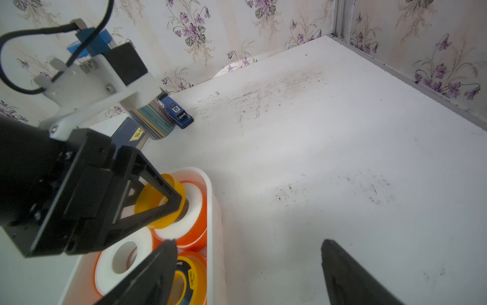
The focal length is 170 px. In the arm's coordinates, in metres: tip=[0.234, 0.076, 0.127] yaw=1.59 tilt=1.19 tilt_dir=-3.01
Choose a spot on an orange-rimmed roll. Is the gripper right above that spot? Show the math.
Orange-rimmed roll: at (186, 231)
Where the gripper would land: (277, 280)
Offset right in the picture ≈ -0.089 m
Offset up in the picture ≈ 0.039 m
Picture right, in the arm's axes = (cos(yaw), sin(yaw)) = (cos(1.59), sin(1.59)) = (-0.019, 1.000)
Picture up, in the arm's axes = (-sin(yaw), cos(yaw)) = (-1.000, -0.019)
Move = offset right × picture right + offset up × picture up = -0.089 × (-0.019, 1.000) + 0.039 × (-1.000, -0.019) = (-0.037, -0.090) m
New position = tip + move = (0.234, 0.076) + (-0.037, -0.090) = (0.197, -0.014) m
Length of the move = √((-0.037)² + (-0.090)²) = 0.097 m
Lined up (within 0.02 m)? 0.097 ≥ 0.02, so no
